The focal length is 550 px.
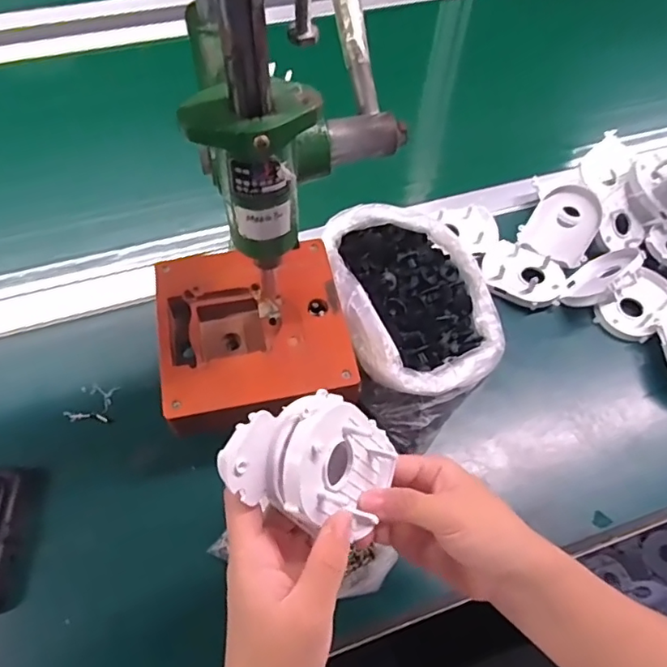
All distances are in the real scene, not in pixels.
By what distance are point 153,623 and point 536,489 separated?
12.67 inches

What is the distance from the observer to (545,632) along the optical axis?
32.3cm

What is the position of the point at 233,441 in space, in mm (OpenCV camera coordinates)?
(-49, 53, 266)

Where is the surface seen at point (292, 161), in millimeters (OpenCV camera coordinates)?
(-24, -99, 318)

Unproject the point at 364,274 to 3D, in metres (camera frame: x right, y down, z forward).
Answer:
(0.030, -0.057, 0.527)

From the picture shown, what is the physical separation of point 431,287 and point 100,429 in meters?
0.330

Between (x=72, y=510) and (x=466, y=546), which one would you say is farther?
(x=72, y=510)

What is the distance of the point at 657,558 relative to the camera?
74.7cm

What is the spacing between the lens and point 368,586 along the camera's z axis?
1.206 ft

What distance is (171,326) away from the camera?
1.491 ft

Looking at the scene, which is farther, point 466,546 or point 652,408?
point 652,408

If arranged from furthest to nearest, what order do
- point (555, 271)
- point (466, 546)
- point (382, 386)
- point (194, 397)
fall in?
point (555, 271)
point (382, 386)
point (194, 397)
point (466, 546)

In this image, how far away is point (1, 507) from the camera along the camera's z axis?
0.409 metres

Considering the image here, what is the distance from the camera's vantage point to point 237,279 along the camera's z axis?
0.467m

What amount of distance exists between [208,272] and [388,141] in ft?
0.646

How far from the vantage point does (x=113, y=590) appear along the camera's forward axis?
417mm

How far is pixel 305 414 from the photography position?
10.69 inches

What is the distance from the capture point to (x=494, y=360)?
0.494 meters

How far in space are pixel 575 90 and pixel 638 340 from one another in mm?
757

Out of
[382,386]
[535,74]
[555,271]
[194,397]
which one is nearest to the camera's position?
[194,397]

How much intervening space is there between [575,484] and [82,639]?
404 mm

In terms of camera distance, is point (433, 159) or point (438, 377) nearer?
point (438, 377)

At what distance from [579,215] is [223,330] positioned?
38.4cm
